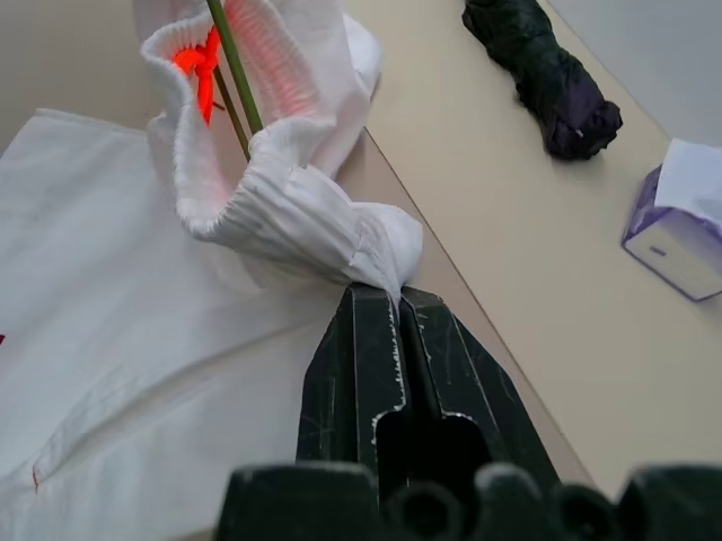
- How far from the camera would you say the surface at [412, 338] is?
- Around 7.1cm
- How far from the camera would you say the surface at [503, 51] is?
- Around 45.0cm
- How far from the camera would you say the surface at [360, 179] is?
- Around 34.5cm
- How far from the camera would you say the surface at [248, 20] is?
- Around 12.4cm
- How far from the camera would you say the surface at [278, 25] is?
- Around 12.6cm
